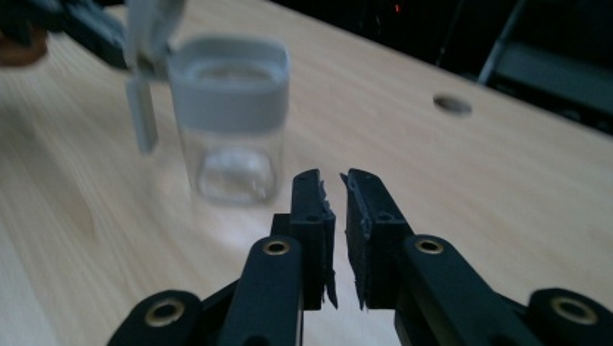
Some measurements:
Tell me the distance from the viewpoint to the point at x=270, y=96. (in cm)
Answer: roughly 19.4 cm
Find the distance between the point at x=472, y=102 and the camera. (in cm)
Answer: roughly 41.5 cm
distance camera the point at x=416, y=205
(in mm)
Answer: roughly 271 mm
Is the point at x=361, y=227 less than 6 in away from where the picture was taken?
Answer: yes
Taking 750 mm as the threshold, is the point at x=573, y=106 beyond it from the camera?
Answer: yes
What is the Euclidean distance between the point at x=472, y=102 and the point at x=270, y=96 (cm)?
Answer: roughly 32.8 cm
